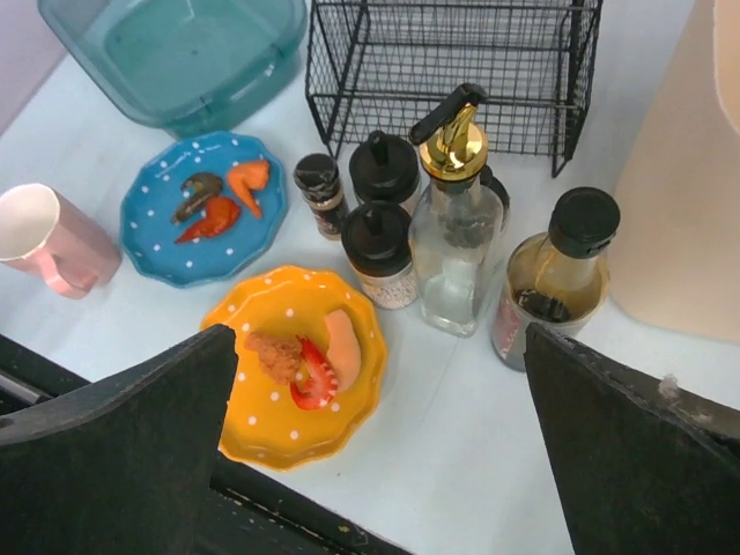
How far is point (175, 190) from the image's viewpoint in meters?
0.590

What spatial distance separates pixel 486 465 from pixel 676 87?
0.327 meters

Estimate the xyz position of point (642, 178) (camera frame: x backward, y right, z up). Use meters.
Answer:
(-0.383, 0.214, 0.077)

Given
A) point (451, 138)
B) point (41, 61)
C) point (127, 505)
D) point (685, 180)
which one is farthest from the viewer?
point (41, 61)

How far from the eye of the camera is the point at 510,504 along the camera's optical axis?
418 millimetres

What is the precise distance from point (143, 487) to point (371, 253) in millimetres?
322

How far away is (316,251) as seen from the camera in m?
0.540

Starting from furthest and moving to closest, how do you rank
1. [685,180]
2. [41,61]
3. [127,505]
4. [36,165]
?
[41,61]
[36,165]
[685,180]
[127,505]

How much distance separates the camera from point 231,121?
1.960 ft

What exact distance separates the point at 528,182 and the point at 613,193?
0.086 m

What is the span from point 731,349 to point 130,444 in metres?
0.506

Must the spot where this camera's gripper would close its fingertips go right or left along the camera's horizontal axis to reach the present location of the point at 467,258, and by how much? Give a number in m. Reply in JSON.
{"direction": "right", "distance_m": 0.062}

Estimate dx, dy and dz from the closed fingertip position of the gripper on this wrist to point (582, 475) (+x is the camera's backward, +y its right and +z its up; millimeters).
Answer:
(42, 44, -26)

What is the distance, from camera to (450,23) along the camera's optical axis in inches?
24.76

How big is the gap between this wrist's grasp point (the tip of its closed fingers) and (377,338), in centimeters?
32.5

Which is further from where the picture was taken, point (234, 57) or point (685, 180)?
point (234, 57)

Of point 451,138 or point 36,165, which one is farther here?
point 36,165

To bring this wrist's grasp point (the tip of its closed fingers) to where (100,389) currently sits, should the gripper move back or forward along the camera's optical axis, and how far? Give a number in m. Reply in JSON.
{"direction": "back", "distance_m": 0.053}

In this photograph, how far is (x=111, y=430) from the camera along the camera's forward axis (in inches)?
3.26

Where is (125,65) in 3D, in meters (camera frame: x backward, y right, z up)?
(-0.700, -0.342, 0.297)

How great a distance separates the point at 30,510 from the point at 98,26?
836 millimetres

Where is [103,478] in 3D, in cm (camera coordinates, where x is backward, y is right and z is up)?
(-8.0, -4.3, -3.2)

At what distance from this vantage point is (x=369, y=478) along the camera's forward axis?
445mm

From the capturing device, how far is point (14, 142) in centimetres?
67.8

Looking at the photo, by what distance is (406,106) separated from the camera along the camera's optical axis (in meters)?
0.592

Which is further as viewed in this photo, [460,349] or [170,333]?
[170,333]

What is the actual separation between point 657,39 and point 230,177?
0.523 metres
